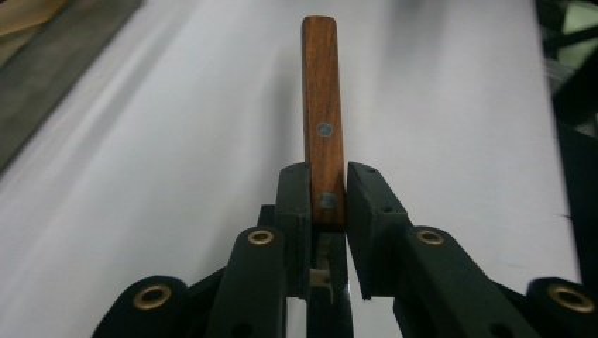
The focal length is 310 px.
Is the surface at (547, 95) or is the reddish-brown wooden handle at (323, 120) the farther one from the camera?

The surface at (547, 95)

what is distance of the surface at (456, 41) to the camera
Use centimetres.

Around 20.6 centimetres

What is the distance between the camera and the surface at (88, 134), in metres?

Around 0.150 metres

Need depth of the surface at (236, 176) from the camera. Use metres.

Around 0.149 metres

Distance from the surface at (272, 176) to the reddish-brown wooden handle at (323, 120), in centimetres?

Around 5.5 centimetres

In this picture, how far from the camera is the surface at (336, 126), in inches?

Around 4.1 inches

